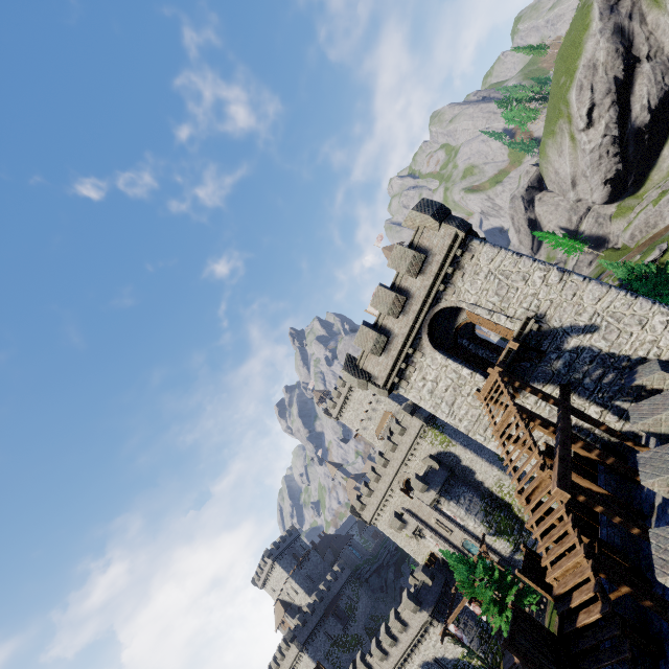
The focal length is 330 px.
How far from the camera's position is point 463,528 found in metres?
42.3

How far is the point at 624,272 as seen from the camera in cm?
3841

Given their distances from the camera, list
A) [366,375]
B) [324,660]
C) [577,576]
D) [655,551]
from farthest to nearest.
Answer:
[324,660], [366,375], [577,576], [655,551]

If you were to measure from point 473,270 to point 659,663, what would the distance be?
1498 cm

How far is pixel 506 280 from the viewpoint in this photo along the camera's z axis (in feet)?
55.9

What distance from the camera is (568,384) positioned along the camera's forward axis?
52.3 ft

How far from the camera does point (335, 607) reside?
69688 mm

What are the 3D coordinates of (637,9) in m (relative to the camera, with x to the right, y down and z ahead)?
(46.65, -50.03, 51.56)

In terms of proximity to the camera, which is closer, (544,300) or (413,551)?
(544,300)

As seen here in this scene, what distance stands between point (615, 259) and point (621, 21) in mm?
36322

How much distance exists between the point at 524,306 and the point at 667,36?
67.7 m

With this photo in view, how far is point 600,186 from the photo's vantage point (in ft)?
199

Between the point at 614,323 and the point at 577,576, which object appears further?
the point at 614,323

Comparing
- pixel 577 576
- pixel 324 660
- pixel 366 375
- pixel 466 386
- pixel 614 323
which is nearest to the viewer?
pixel 577 576

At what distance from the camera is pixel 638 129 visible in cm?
5447

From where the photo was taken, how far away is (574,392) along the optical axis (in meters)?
16.0

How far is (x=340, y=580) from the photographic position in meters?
74.7

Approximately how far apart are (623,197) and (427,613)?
7795 centimetres

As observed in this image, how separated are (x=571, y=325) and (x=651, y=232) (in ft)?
189

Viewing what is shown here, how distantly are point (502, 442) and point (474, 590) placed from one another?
2658 cm

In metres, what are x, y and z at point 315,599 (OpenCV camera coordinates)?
(-3.99, 54.71, 69.06)

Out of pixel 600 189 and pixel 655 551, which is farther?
pixel 600 189

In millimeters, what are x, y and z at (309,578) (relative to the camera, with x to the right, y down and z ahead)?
(-5765, 57280, 78500)
